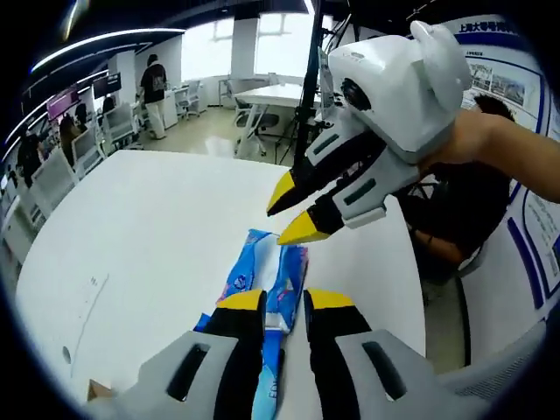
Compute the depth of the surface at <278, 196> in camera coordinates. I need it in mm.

~173 millimetres.

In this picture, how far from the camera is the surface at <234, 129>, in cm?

~293.3 centimetres.

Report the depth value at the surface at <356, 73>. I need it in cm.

~7.3 centimetres.

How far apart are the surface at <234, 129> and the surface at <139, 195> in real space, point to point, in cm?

~293.5 centimetres.

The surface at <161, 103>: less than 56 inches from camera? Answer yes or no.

No.

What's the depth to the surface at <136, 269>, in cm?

~23.4 centimetres.

